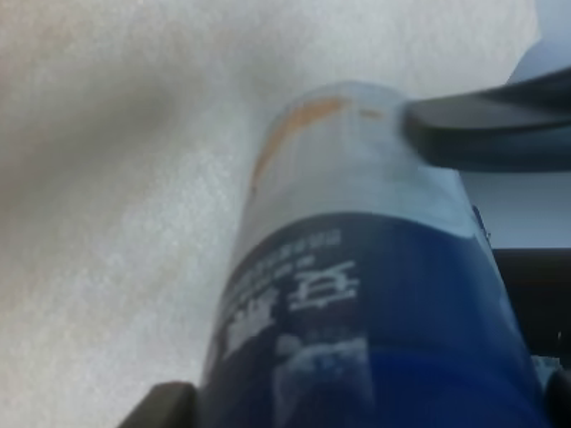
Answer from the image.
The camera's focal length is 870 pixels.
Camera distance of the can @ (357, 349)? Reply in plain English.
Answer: The can @ (357, 349) has a depth from the camera of 9.5 centimeters.
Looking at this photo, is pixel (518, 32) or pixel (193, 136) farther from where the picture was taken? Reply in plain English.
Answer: Of pixel (518, 32) and pixel (193, 136), the more remote from the camera is pixel (518, 32).
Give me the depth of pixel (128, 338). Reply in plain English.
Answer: Pixel (128, 338) lies at roughly 35.9 centimeters from the camera.
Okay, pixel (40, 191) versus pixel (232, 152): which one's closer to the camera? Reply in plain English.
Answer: For pixel (40, 191) versus pixel (232, 152), closer to the camera is pixel (40, 191).
